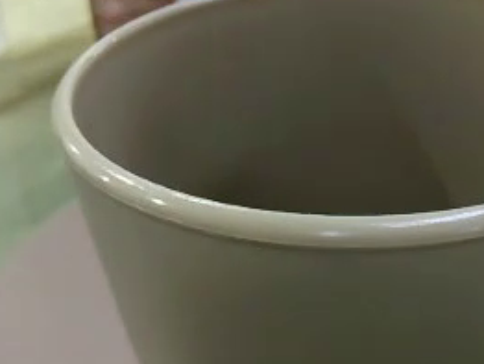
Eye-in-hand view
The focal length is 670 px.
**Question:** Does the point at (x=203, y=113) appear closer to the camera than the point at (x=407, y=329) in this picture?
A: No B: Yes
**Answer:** A

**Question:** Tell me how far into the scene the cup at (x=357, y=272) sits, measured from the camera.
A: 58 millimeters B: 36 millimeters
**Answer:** A

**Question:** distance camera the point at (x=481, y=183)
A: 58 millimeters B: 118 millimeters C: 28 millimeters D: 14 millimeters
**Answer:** B

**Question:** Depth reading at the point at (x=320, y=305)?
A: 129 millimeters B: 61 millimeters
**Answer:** B

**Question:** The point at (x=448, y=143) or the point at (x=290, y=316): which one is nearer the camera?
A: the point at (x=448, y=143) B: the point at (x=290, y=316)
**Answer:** B

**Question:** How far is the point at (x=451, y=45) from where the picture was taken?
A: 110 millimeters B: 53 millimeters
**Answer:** A

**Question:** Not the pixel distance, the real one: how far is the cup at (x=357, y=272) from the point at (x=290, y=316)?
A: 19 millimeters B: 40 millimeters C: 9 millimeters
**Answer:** C

